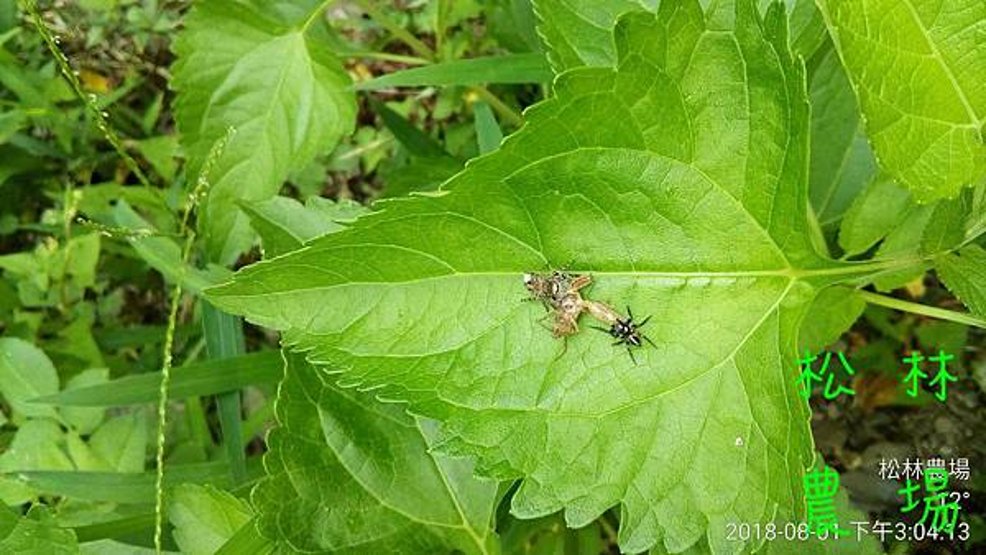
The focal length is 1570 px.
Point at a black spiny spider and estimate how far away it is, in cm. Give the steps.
Position in the image: (628, 332)
Edges: (594, 325), (656, 345)
Size in pixels = sqrt((656 - 594)**2 + (345 - 325)**2) = 65 px
True size ~ 1.3 cm
Depth = focal length * true size / size in pixels = 1570 * 1.3 / 65 = 31.4 cm
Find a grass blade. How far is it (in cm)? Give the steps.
Position in the image: (179, 381)
Edges: (32, 401), (281, 365)
Size in pixels = sqrt((281 - 32)**2 + (401 - 365)**2) = 252 px
True size ~ 6.4 cm
Depth = focal length * true size / size in pixels = 1570 * 6.4 / 252 = 39.9 cm
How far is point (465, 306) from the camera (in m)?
0.316
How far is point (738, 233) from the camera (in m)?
0.317
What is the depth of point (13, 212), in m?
0.526
